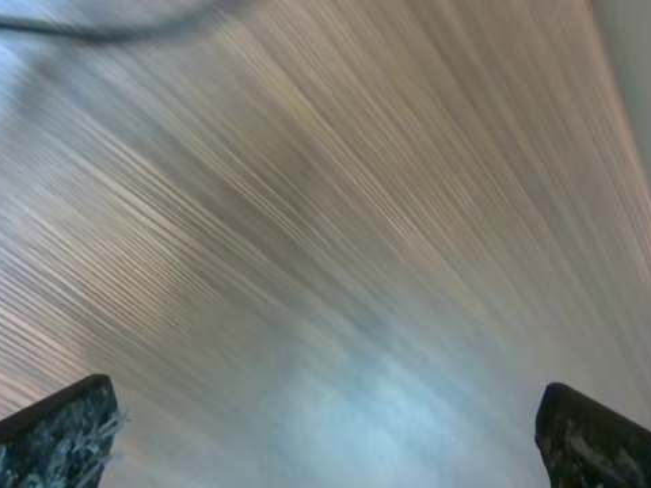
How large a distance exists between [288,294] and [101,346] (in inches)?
3.56

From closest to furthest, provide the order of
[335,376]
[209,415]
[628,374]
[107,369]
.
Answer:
1. [107,369]
2. [209,415]
3. [335,376]
4. [628,374]

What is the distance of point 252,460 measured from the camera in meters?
0.248

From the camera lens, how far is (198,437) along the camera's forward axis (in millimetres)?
230

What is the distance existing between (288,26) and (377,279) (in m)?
0.140

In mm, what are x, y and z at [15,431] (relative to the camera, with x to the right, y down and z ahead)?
(-47, 28, 67)

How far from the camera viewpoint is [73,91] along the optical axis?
0.564 feet

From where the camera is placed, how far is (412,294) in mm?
268

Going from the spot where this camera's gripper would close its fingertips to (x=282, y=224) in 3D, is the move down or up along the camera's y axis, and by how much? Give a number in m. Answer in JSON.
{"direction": "up", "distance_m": 0.044}

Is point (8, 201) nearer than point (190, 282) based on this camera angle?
Yes

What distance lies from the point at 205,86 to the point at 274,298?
10.7 centimetres

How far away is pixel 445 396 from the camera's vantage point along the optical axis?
0.990 ft

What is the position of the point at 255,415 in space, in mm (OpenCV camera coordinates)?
(-38, 94, 241)

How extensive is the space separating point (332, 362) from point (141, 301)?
0.365ft

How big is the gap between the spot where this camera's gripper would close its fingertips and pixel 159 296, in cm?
13.4

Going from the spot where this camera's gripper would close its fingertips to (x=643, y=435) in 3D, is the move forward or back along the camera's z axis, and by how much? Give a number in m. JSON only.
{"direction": "back", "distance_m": 0.028}

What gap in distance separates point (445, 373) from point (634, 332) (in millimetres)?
216

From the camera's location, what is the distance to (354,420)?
27.3 cm

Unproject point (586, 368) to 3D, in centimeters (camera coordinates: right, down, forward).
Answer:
(22.2, 10.6, 36.7)

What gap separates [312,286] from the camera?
0.237 metres

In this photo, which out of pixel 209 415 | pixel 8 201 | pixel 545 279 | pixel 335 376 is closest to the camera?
pixel 8 201

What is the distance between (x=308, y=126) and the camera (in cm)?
21.5

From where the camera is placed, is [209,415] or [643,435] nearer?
[643,435]

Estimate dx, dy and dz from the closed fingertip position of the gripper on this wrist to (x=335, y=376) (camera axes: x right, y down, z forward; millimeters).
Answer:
(5, 44, 163)

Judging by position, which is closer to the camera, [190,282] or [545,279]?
[190,282]

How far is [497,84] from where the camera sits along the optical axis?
0.257 meters
